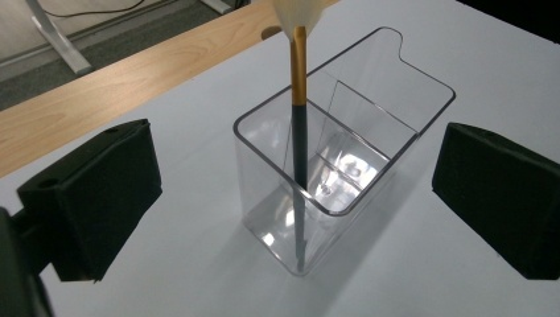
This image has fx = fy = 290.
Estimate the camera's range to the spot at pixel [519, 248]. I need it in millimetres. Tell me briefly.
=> Looks like 66 mm.
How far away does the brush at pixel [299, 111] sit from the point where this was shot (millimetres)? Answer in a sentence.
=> I'd estimate 140 mm.
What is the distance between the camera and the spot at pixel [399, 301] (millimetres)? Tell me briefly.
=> Around 183 mm.
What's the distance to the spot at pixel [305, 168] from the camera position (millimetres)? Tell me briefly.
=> Looks like 154 mm.
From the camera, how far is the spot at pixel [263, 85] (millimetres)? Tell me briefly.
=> Looks like 290 mm.
